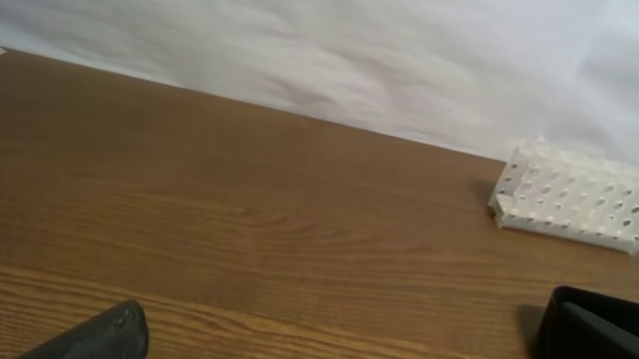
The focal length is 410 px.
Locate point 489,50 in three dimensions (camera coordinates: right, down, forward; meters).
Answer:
(0.237, -0.180, 0.553)

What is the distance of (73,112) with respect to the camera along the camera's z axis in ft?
1.715

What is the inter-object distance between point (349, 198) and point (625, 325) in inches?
11.11

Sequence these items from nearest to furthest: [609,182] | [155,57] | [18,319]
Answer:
1. [18,319]
2. [609,182]
3. [155,57]

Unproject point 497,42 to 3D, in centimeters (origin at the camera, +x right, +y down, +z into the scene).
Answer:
(24.5, -18.9, 54.8)

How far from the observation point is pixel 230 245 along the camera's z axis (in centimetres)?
37.1

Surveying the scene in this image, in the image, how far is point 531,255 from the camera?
435 mm

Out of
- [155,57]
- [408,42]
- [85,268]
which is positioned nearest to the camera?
[85,268]

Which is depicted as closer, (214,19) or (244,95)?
(214,19)

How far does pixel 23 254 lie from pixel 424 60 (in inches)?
19.75

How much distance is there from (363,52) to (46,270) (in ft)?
1.469

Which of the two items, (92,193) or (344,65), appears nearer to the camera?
(92,193)

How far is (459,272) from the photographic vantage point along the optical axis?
1.290ft

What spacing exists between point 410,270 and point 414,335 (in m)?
0.074

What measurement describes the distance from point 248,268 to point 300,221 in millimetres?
84

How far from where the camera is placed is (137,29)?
605 millimetres

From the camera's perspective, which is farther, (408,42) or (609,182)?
(408,42)

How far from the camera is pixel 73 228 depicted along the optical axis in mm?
356

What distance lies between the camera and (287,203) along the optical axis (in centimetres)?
44.0

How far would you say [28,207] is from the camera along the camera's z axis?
0.370m

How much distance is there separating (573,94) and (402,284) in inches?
16.54

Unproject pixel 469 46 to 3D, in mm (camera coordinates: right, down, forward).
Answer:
(208, -185, 555)

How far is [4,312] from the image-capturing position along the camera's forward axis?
11.09 inches
